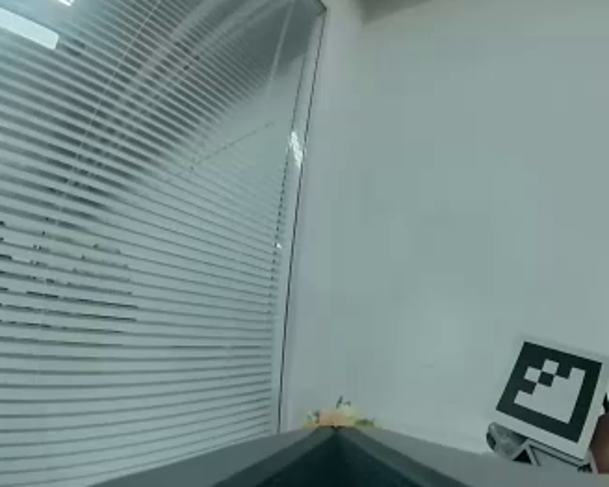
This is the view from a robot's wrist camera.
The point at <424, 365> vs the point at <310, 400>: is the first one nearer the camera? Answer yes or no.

Yes.

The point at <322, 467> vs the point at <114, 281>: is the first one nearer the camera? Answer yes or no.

Yes.

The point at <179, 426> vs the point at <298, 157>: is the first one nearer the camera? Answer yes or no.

Yes.

